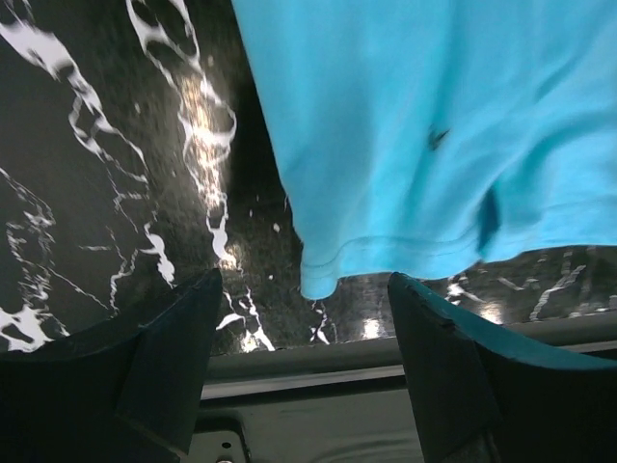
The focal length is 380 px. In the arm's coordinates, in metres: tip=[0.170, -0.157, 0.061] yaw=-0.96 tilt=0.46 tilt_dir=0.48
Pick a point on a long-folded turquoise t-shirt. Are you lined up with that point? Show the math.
Long-folded turquoise t-shirt: at (442, 130)
Going straight down, the gripper lands at: (301, 250)
Error right in the picture ≈ 0.062 m
Error up in the picture ≈ 0.054 m
Picture right, in the arm's axes = (cos(yaw), sin(yaw)) = (cos(-0.96), sin(-0.96)) = (0.574, -0.819)
Picture up, in the arm's axes = (-sin(yaw), cos(yaw)) = (0.819, 0.574)
Move = error right × picture right + error up × picture up = 0.062 × (0.574, -0.819) + 0.054 × (0.819, 0.574) = (0.080, -0.020) m
Target = tip + move = (0.170, -0.157) + (0.080, -0.020) = (0.250, -0.177) m
Distance to move = √(0.080² + (-0.020)²) = 0.082 m
Lined up (within 0.02 m)? 0.082 ≥ 0.02, so no
